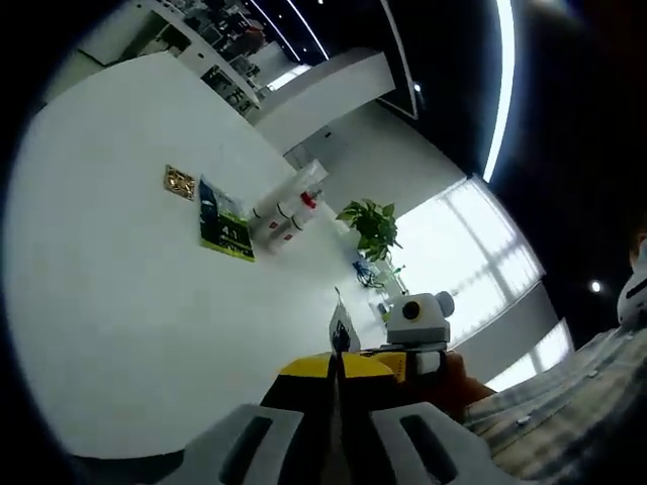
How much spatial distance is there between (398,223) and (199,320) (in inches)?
106.20

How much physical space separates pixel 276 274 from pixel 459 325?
2.46m

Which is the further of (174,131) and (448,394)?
(174,131)

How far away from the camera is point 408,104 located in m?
2.63

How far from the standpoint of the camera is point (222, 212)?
0.33m

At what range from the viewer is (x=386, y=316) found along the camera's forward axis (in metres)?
1.07

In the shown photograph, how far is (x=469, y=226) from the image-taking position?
2310 millimetres

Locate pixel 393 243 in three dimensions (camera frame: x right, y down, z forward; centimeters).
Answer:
(35.4, -7.5, 122.5)

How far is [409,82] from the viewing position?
6.710 feet

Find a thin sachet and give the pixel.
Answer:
(341, 329)

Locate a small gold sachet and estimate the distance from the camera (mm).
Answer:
(180, 182), 260 mm

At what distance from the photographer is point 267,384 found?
21.8cm

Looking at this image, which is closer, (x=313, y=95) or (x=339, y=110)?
(x=313, y=95)

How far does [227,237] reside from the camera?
31.4 cm

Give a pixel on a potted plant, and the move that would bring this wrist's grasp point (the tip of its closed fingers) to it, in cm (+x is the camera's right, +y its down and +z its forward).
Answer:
(371, 224), offset (21.3, -22.2, 104.3)

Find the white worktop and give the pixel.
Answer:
(121, 303)

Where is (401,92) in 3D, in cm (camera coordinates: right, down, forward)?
(107.7, -258.0, 252.1)

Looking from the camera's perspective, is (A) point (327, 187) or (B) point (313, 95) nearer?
(B) point (313, 95)

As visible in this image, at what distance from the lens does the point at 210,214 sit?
11.76 inches

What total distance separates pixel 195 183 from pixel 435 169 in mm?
3038

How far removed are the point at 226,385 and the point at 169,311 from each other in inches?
3.72

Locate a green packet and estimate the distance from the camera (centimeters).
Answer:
[224, 224], 32.2 centimeters
